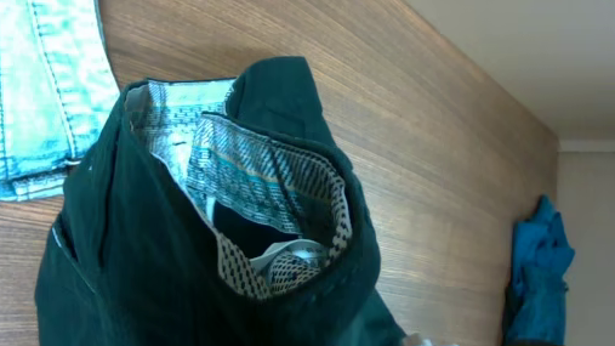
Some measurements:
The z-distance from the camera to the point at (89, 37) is 25.2 centimeters.
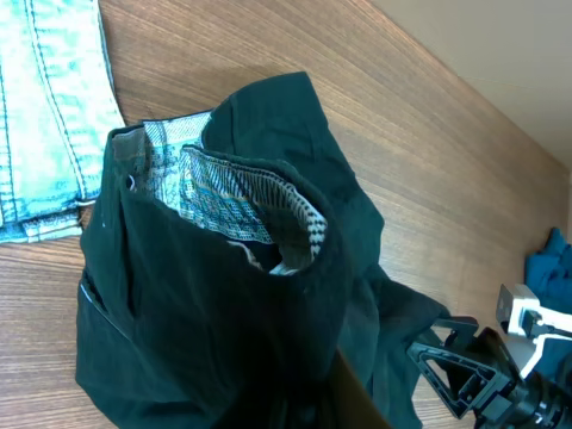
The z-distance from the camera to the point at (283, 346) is 8.0 centimeters.
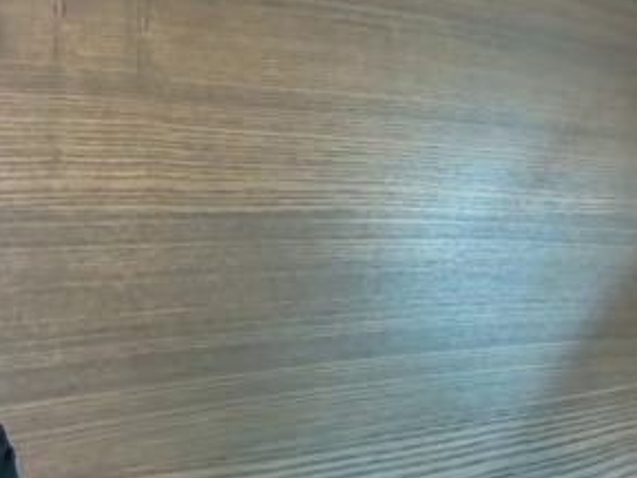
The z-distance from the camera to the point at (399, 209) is 39.4 centimeters.
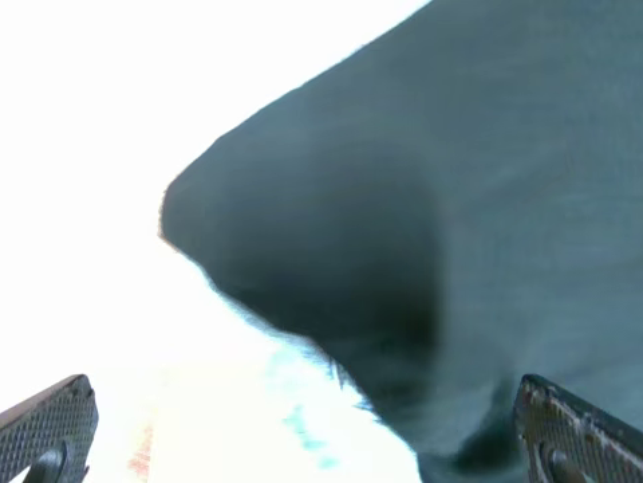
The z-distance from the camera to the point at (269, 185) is 16.4 centimeters.
